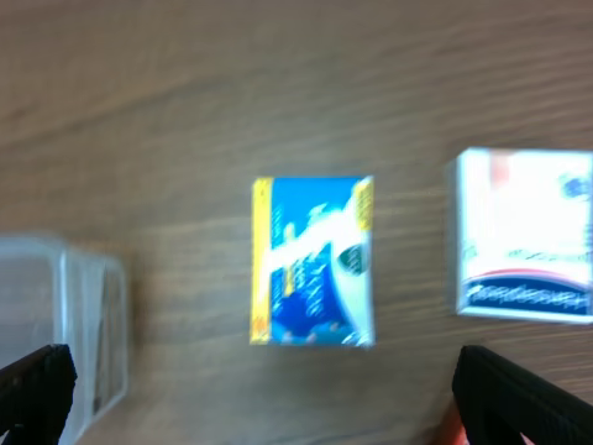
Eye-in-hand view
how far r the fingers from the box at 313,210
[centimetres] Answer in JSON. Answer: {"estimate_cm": 19.1}
